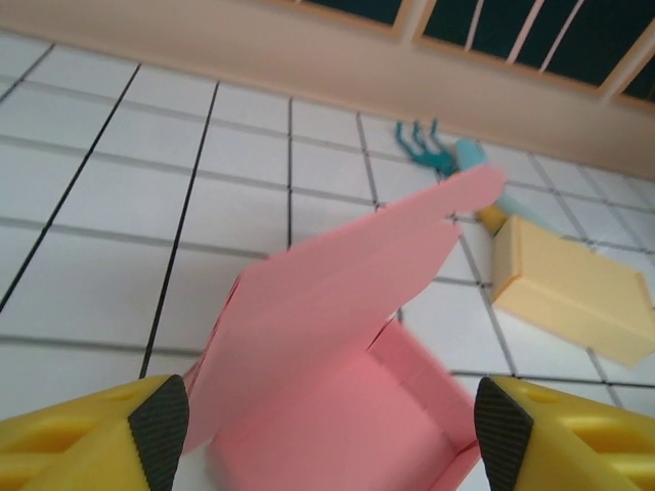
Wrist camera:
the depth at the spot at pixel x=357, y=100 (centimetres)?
roughly 60.9 cm
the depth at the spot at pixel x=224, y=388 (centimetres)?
roughly 18.0 cm
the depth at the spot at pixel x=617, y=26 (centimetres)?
roughly 56.2 cm
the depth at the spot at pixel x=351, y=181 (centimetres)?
roughly 47.5 cm
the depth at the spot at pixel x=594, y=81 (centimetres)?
roughly 61.9 cm
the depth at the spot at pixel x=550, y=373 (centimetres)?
roughly 36.1 cm
